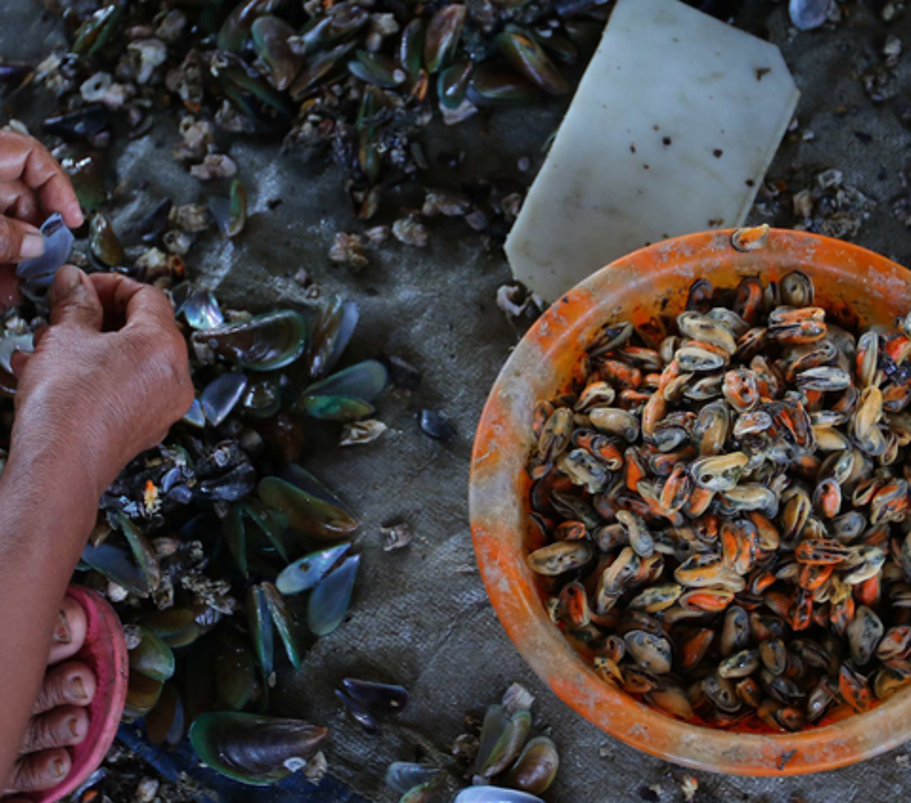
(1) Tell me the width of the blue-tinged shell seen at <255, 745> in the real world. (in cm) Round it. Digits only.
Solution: 4
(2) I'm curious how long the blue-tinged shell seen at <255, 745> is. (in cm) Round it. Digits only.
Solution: 8
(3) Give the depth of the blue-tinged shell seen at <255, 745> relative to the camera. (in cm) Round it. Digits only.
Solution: 79
